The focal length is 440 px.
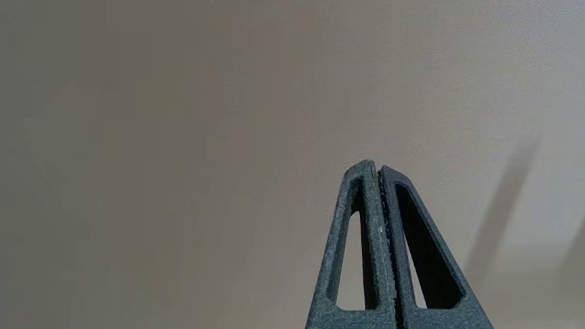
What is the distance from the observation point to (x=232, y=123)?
431mm

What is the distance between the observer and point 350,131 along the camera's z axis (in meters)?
0.429

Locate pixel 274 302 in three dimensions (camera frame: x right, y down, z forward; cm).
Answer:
(-2.4, 19.0, 60.2)

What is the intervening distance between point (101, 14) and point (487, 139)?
36.0 cm

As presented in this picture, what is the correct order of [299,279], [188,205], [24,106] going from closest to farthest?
1. [24,106]
2. [188,205]
3. [299,279]

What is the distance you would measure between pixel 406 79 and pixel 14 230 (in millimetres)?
473

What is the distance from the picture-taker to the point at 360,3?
14.02 inches

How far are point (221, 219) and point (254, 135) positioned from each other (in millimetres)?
123

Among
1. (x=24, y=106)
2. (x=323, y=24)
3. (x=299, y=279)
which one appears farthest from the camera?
(x=299, y=279)

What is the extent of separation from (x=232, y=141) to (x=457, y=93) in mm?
219

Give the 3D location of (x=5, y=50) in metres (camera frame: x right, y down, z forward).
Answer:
(-0.239, -0.094, 0.402)

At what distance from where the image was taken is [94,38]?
390 mm

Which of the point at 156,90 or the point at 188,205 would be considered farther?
the point at 188,205

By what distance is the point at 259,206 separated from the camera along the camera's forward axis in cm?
49.4

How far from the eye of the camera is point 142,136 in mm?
447

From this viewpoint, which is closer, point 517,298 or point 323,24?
point 323,24

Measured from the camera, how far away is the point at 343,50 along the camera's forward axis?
381mm

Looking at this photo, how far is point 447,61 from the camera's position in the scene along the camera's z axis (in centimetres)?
37.9

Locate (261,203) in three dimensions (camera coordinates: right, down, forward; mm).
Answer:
(-33, 43, 491)

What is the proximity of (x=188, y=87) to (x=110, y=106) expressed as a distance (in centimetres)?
7.8

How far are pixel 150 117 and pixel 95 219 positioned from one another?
0.164 meters

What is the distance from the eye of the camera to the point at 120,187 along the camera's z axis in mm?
489

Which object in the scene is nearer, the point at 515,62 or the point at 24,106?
the point at 515,62
